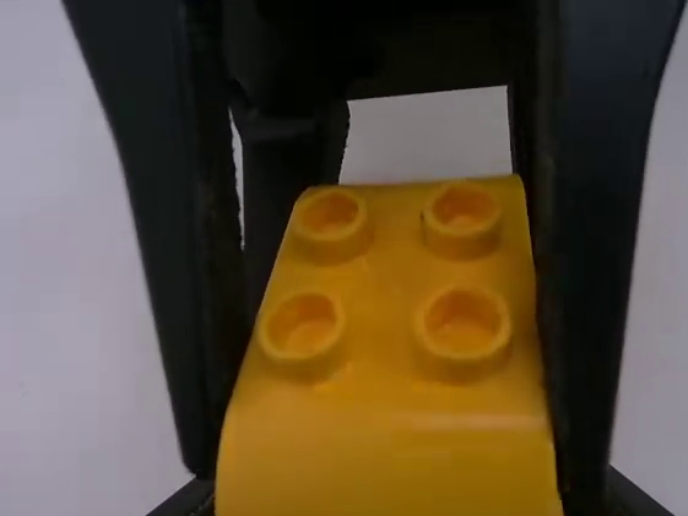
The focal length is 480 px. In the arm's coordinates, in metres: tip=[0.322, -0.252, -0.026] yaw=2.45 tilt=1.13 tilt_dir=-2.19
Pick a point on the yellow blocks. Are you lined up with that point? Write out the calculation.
Yellow blocks: pixel (393, 405)
Where the gripper would land if it went straight down: (405, 472)
Offset right in the picture ≈ 0.007 m (as if seen from straight overhead; perspective puts the point's pixel left of the landing spot)
Offset up in the picture ≈ -0.010 m (as if seen from straight overhead; perspective puts the point's pixel above the landing spot)
Picture right, in the arm's axes = (cos(yaw), sin(yaw)) = (cos(2.45), sin(2.45)) = (-0.770, 0.638)
Picture up, in the arm's axes = (-sin(yaw), cos(yaw)) = (-0.638, -0.770)
Move = offset right × picture right + offset up × picture up = 0.007 × (-0.770, 0.638) + (-0.010) × (-0.638, -0.770) = (0.001, 0.012) m
Target = tip + move = (0.322, -0.252) + (0.001, 0.012) = (0.323, -0.240) m
Distance to move = √(0.001² + 0.012²) = 0.012 m
Lined up (within 0.02 m)? 0.012 < 0.02, so yes
